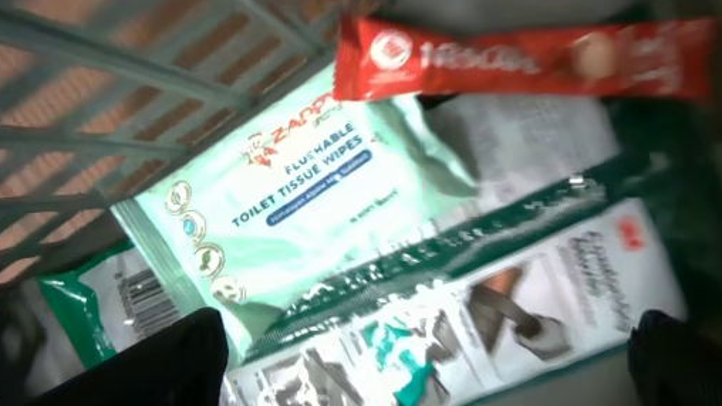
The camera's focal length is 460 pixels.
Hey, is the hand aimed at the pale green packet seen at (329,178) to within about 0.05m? yes
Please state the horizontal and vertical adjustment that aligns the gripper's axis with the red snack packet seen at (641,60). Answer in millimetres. right: 89mm, up: 31mm
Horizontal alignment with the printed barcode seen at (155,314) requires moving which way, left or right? left
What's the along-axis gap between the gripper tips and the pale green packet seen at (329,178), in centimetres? 8.9cm
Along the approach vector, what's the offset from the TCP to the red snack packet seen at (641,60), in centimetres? 11.9cm
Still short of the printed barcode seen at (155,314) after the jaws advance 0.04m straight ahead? yes
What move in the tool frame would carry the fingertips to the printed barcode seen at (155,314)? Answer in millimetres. left: 118mm, down: 72mm, forward: 82mm
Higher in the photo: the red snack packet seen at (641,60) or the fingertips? the red snack packet seen at (641,60)
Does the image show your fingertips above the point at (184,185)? no
